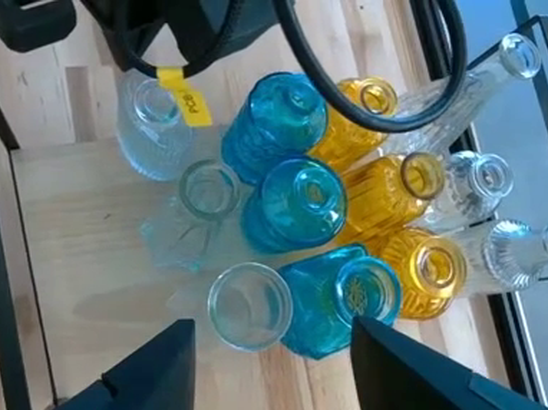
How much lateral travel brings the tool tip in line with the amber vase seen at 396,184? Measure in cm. 10.8 centimetres right
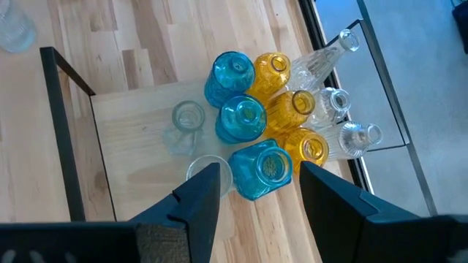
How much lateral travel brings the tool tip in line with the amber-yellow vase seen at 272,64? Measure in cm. 3.8 centimetres right
